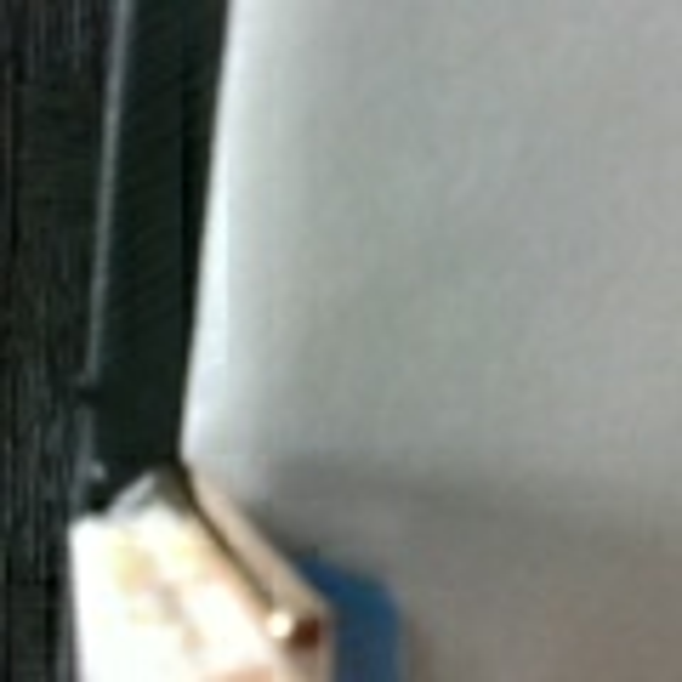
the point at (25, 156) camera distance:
17.6 cm
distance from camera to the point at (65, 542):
21.2 cm
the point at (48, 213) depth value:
18.1 cm
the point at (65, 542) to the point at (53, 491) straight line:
1.5 cm
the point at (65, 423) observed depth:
19.9 cm
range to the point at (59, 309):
18.9 cm
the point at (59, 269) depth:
18.6 cm
